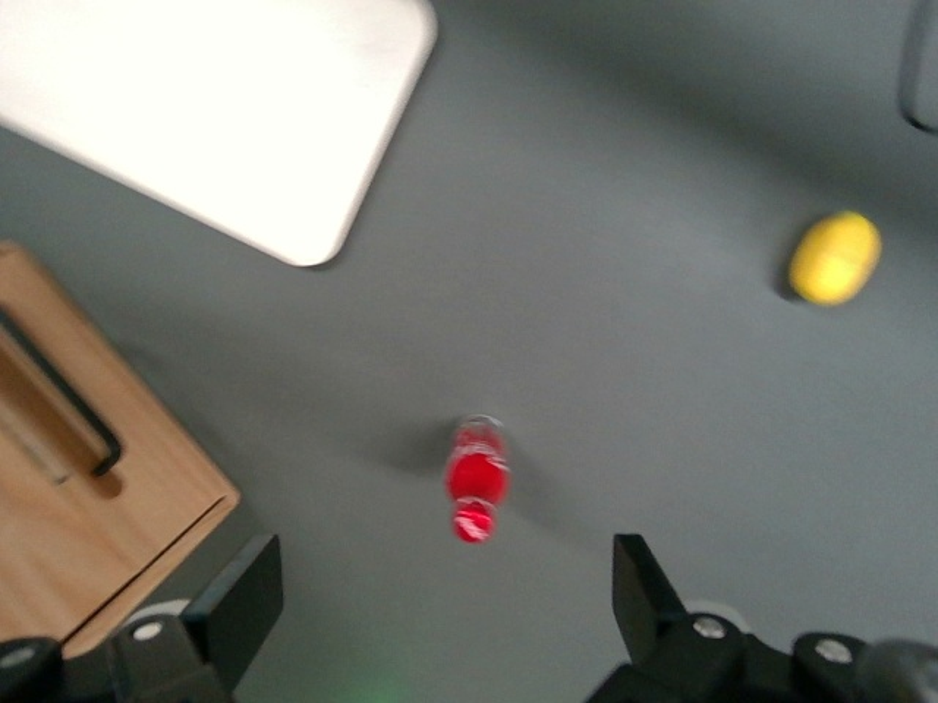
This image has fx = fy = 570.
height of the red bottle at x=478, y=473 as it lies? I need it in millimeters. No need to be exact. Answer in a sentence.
As it sits, the red bottle at x=478, y=473 is 187 millimeters tall.
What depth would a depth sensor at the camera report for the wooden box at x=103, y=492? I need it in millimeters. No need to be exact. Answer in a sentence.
From where the picture was taken, the wooden box at x=103, y=492 is about 457 millimeters away.
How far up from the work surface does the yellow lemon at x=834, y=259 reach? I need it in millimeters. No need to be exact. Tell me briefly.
The yellow lemon at x=834, y=259 stands 50 millimeters high.
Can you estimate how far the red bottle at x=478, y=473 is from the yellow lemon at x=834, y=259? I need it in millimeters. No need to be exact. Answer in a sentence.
The red bottle at x=478, y=473 lies at a distance from the yellow lemon at x=834, y=259 of about 372 millimeters.
